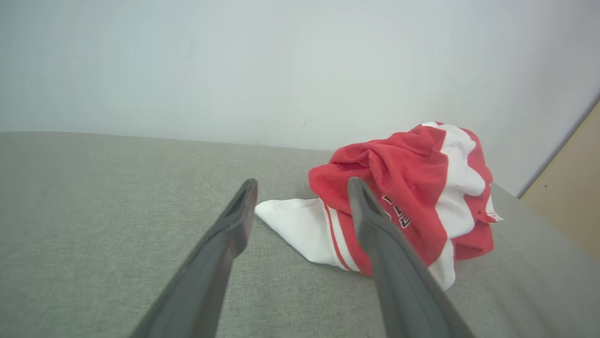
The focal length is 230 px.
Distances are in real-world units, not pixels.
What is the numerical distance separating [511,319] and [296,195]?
0.293 metres

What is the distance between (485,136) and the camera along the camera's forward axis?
2.636ft

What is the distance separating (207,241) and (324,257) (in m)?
0.172

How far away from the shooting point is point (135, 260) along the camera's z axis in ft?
0.625

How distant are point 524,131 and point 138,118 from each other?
1.251 m

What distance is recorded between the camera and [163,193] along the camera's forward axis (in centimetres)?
25.9

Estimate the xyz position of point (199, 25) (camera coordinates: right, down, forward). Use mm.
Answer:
(-198, -305, 439)

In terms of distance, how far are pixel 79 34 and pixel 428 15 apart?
74.7 centimetres

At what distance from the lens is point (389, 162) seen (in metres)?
0.203

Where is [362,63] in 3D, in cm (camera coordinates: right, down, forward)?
(15.6, -29.0, 56.2)

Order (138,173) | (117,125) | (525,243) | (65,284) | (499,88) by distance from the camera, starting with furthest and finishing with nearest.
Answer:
(499,88) > (117,125) > (525,243) > (138,173) > (65,284)

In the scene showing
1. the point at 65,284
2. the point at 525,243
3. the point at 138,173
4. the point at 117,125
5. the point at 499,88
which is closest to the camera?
the point at 65,284

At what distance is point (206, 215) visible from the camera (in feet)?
0.814

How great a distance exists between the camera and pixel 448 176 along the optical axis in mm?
193

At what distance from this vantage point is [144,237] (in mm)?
210

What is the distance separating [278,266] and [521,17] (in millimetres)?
916

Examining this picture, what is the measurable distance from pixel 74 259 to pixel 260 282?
0.154m

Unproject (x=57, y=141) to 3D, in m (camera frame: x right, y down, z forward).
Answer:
(-0.342, -0.054, 0.304)

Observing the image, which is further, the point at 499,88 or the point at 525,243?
the point at 499,88

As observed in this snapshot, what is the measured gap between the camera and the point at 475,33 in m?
0.589

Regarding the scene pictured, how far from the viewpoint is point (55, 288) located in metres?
0.159

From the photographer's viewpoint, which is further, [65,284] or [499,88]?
[499,88]
